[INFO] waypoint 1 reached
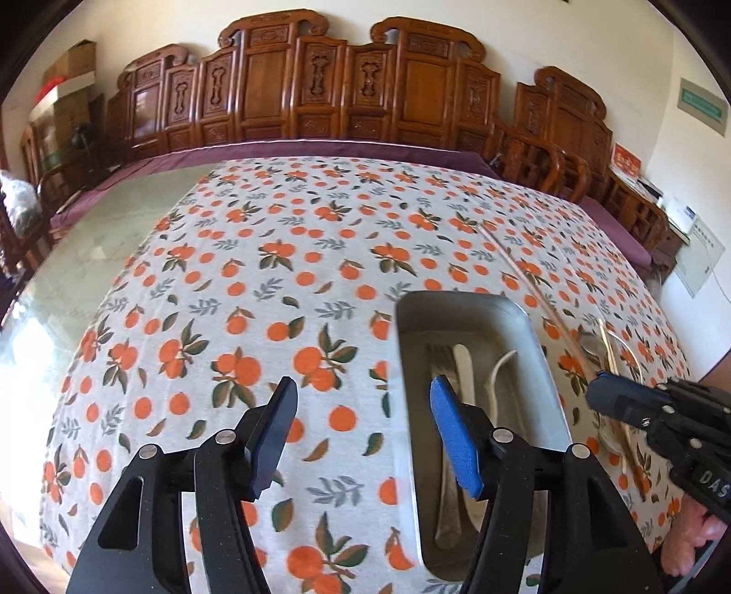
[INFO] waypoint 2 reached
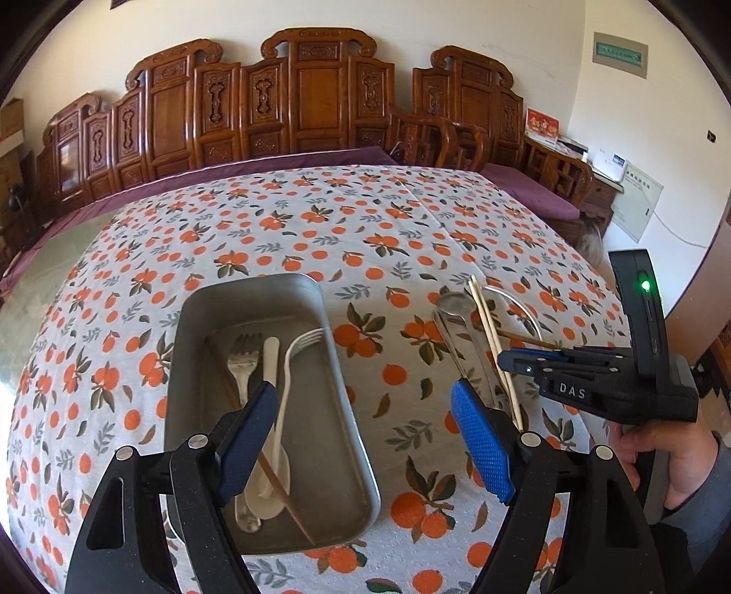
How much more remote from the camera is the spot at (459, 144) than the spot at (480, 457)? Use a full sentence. The spot at (459, 144) is more remote from the camera than the spot at (480, 457) by 764 mm.
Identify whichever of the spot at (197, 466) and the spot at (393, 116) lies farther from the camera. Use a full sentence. In terms of distance to the camera, between the spot at (197, 466) and the spot at (393, 116) the larger belongs to the spot at (393, 116).
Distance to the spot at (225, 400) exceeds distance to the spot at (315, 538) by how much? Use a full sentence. The distance from the camera to the spot at (225, 400) minus the distance to the spot at (315, 538) comes out to 64 mm.
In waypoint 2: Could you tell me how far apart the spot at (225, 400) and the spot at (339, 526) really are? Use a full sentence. The spot at (225, 400) and the spot at (339, 526) sit about 133 mm from each other.
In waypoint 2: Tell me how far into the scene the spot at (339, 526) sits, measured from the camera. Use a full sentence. Looking through the camera, the spot at (339, 526) is about 148 mm away.
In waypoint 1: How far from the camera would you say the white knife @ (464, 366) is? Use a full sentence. Along the camera's viewing axis, the white knife @ (464, 366) is 216 mm out.
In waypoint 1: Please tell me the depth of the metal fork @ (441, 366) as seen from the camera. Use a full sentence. The scene depth at the metal fork @ (441, 366) is 238 mm.
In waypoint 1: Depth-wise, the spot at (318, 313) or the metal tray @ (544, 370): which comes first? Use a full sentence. Comparing the spot at (318, 313) with the metal tray @ (544, 370), the nearer to the camera is the metal tray @ (544, 370).
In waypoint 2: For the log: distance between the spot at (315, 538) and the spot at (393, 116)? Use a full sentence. Going straight from the spot at (315, 538) to the spot at (393, 116) covers 1384 mm.
